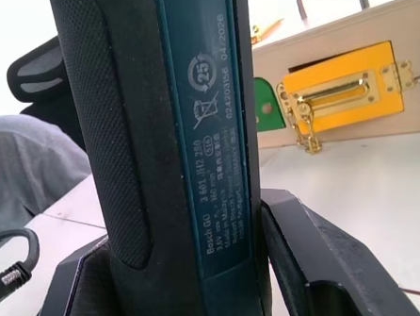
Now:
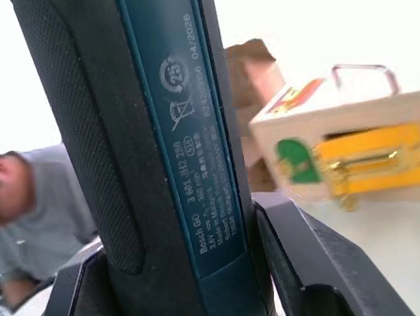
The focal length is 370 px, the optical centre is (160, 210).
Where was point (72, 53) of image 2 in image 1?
on the gripper
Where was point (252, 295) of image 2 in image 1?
on the gripper
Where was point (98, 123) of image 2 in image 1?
on the gripper
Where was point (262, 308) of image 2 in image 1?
on the gripper
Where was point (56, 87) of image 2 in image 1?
on the gripper
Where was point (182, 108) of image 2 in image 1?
moved
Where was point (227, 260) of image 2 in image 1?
on the gripper
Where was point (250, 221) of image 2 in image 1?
on the gripper
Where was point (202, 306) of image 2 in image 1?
on the gripper
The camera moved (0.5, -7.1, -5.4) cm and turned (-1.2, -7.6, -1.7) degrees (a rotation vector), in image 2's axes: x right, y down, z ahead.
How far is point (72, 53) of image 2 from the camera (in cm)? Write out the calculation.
Match in image 1: it moves with the camera, so can't triangulate
Estimated depth: about 5.8 cm
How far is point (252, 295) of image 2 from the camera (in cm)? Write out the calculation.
Match in image 1: it moves with the camera, so can't triangulate
Estimated depth: about 7.9 cm
